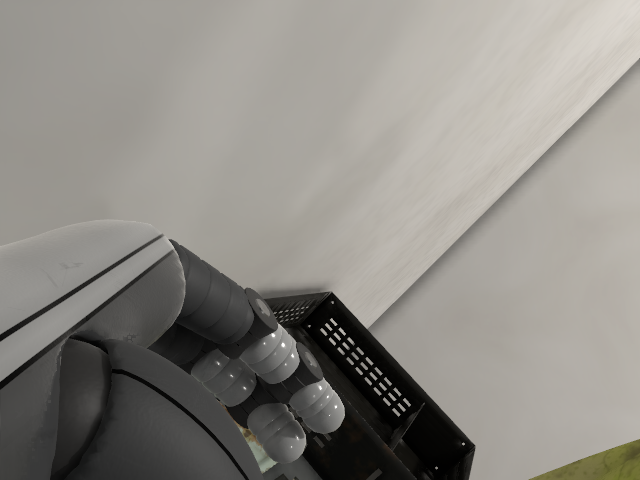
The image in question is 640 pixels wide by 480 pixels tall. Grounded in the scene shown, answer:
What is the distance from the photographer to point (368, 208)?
646 mm

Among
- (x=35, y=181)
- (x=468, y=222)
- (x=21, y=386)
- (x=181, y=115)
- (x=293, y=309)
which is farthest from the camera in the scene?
(x=468, y=222)

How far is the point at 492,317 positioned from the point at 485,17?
1139 millimetres

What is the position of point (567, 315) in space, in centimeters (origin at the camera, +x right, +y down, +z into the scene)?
(62.1, 18.9, 143.1)

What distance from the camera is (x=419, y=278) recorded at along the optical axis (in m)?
1.554

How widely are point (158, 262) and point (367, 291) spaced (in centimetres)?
98.6

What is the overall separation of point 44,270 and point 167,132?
20.0 cm

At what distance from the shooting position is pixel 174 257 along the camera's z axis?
0.128 metres

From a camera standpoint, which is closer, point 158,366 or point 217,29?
point 158,366

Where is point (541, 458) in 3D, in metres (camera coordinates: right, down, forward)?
(0.556, 0.549, 1.433)

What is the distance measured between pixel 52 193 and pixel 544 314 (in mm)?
1397

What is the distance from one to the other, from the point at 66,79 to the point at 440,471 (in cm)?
68.1

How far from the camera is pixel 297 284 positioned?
0.674 metres

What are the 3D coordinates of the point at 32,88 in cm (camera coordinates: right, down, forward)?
(-10.2, -5.4, 20.2)

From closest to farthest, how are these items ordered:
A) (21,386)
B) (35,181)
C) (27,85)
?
(21,386)
(27,85)
(35,181)

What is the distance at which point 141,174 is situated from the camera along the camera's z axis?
0.943 feet

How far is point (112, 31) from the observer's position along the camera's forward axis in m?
0.209

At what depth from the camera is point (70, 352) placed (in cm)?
8.1

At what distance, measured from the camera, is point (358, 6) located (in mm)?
315

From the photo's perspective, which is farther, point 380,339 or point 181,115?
point 380,339

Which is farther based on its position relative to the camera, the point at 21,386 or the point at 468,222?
the point at 468,222

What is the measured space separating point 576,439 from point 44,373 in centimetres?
157.0

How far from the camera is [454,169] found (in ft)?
2.700
